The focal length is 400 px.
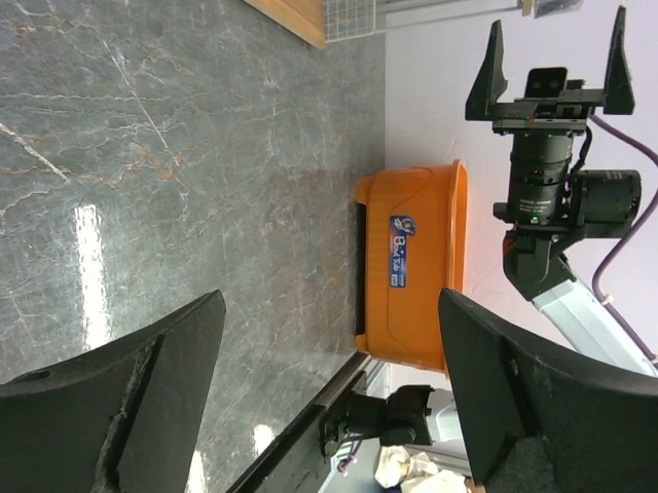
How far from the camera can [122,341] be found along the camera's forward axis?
3.77 inches

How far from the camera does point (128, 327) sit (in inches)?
10.71

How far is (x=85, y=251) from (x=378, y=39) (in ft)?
2.377

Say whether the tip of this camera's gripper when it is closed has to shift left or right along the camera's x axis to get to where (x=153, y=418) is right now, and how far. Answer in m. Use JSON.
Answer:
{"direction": "left", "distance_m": 0.039}

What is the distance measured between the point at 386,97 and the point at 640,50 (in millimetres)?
464

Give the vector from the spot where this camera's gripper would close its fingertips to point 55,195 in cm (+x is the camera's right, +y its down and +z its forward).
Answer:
(-15.5, -4.8, 7.4)

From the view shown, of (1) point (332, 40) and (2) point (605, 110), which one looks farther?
(1) point (332, 40)

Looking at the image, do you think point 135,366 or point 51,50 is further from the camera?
point 51,50

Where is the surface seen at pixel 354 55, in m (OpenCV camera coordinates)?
(0.032, -0.316, 0.659)

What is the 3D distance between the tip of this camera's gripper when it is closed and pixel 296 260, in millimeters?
354

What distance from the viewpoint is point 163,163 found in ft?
0.969

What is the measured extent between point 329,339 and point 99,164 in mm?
432

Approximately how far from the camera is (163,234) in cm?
29.8

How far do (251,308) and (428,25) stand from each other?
73.1 cm

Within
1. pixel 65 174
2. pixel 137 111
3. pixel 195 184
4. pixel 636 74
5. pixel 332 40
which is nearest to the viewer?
pixel 65 174

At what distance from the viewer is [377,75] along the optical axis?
0.790m

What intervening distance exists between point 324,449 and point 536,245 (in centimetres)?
40.6

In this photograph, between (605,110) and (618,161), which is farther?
(618,161)

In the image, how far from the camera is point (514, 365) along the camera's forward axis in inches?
3.38

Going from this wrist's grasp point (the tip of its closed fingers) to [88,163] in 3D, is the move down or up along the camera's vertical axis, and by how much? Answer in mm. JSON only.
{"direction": "up", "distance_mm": 70}

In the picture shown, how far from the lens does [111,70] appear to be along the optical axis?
252 millimetres

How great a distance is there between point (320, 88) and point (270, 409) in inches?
16.18

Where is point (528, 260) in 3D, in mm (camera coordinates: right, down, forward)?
(216, 14, 446)

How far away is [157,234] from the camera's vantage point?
0.293 metres

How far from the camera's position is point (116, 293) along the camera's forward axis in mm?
262

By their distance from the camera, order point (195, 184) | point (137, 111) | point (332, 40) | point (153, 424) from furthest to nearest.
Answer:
point (332, 40) > point (195, 184) > point (137, 111) > point (153, 424)

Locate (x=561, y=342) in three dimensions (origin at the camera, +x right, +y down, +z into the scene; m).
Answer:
(0.475, 0.198, 0.836)
